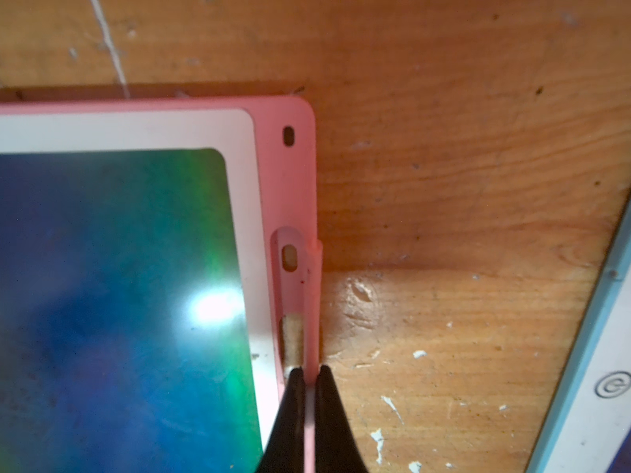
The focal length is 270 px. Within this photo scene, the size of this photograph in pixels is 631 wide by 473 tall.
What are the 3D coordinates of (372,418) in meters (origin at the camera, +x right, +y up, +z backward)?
(0.024, -0.072, -0.115)

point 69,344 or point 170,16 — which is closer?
point 170,16

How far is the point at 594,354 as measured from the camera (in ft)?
0.32

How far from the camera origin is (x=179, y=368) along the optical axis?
102 mm

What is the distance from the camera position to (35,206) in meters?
0.08

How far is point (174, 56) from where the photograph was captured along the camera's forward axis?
0.07m

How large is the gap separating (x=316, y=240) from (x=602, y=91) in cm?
8.5

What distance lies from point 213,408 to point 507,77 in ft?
0.48

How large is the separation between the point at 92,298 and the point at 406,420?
129mm

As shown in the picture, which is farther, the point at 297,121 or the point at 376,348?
the point at 376,348

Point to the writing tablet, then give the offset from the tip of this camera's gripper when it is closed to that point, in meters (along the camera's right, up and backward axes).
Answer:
(285, 164), offset (-0.008, 0.068, 0.022)

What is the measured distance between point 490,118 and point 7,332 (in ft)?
0.56

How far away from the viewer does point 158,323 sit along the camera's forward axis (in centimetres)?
9.4

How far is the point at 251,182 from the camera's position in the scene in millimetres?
75

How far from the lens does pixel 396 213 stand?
82mm

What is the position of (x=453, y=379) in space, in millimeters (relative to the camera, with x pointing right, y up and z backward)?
(55, -53, -107)

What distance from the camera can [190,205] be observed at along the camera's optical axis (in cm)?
7.8

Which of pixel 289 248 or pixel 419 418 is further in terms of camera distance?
pixel 419 418
